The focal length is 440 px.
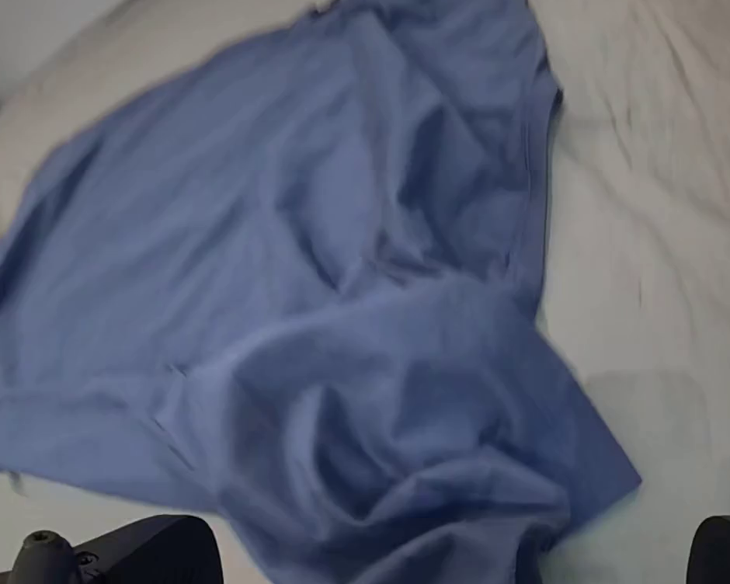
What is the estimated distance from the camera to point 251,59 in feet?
1.382

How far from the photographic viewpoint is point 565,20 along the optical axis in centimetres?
28.7

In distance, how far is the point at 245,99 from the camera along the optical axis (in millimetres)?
373

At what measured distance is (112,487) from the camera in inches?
8.87

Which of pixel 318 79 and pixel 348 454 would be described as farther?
pixel 318 79

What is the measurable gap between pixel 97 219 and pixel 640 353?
17.40 inches

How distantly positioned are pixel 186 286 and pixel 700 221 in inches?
11.77

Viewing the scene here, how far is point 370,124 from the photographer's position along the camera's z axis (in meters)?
0.287

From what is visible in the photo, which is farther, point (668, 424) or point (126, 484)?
point (126, 484)

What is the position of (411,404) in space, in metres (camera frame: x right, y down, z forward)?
(0.018, 0.045, 0.173)

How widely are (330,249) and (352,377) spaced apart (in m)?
0.081

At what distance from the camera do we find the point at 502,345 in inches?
6.75

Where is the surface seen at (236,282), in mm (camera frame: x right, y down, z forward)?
(-76, -6, 258)

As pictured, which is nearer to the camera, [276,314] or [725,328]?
[725,328]

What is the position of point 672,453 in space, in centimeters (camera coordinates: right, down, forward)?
(11.7, 6.3, 13.5)

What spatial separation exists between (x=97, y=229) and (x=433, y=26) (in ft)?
1.126

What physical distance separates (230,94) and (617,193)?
0.354 metres

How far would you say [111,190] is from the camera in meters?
0.394

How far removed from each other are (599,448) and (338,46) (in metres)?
0.375

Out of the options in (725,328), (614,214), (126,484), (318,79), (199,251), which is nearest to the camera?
(725,328)

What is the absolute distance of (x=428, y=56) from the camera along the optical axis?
30.5cm

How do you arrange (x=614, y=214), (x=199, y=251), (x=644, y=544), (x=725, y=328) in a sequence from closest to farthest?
(x=644, y=544), (x=725, y=328), (x=614, y=214), (x=199, y=251)

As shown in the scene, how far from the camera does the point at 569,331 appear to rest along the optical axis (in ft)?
0.572
